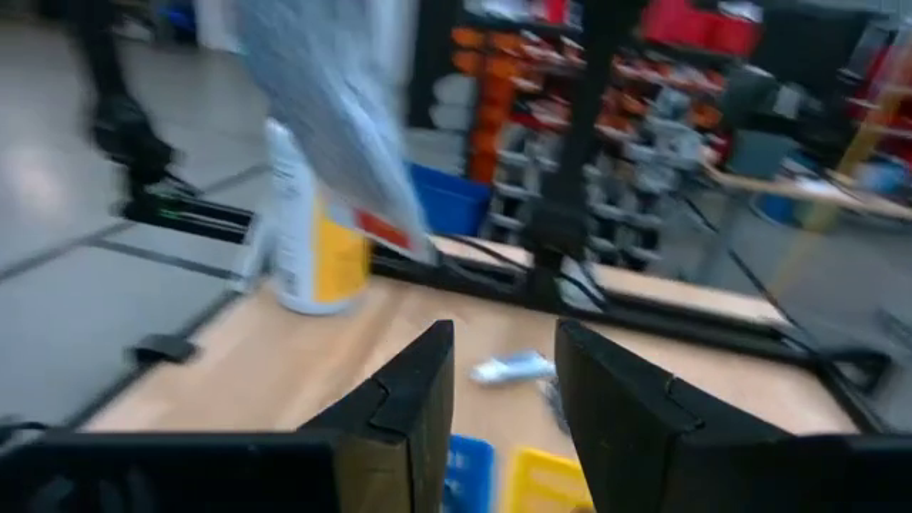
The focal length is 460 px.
whats the distance gripper tips -> the bottle at (321, 255)
Measure in centimetres. Just the number.
Answer:
43.0
